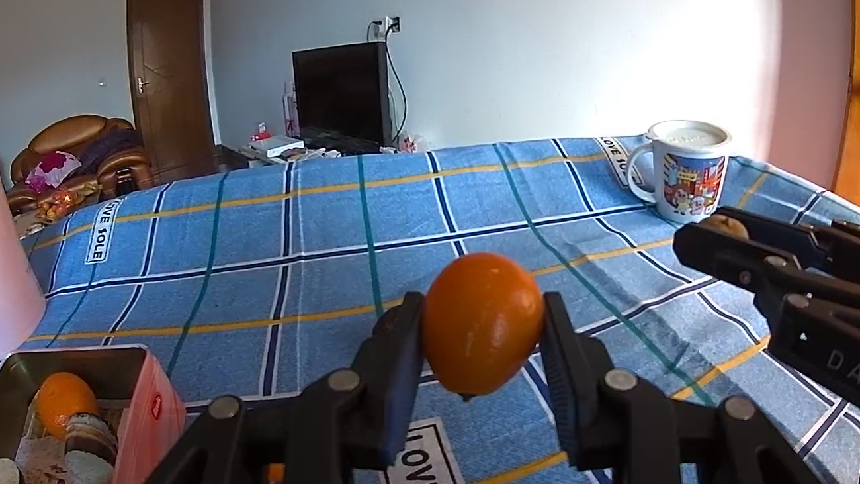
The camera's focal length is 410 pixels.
Quick check: width of the orange at column 484, row 305? No need to be exact. Reply in plain English.
Probably around 32 millimetres.
Which is nearer to us in this shot, the blue plaid cloth at column 253, row 281 or the printed mug at column 690, row 153? Reply in plain English.
Pretty sure it's the blue plaid cloth.
